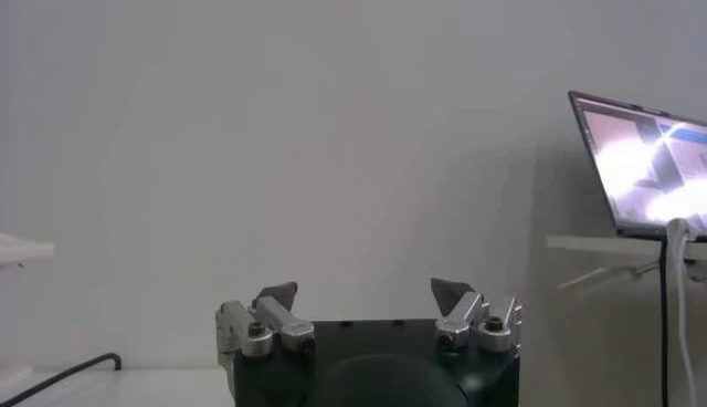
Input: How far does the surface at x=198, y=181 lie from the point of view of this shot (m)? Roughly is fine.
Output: 0.52 metres
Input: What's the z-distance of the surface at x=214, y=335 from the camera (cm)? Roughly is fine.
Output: 52 centimetres
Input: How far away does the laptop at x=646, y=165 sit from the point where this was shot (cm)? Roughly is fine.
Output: 60 centimetres
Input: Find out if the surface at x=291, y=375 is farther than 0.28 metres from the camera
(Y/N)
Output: N
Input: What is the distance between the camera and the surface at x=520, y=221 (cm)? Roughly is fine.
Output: 66 centimetres
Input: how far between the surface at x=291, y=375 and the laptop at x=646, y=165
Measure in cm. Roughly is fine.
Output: 71 centimetres
